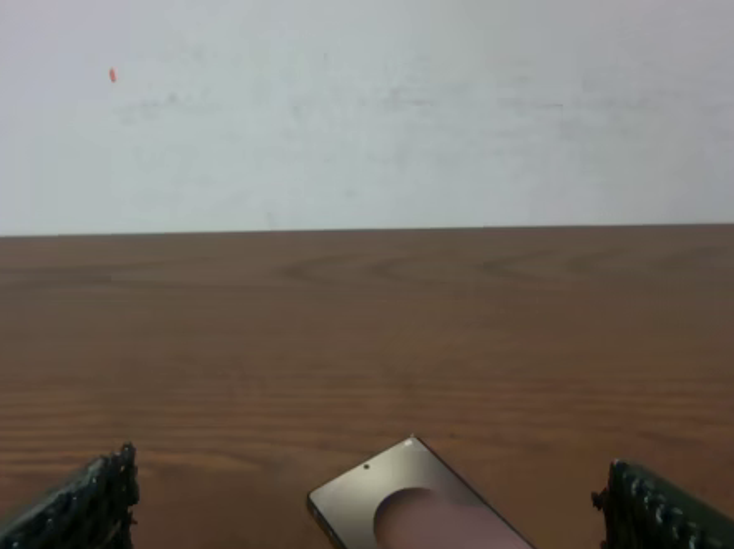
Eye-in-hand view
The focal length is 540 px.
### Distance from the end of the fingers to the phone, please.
19.6 cm

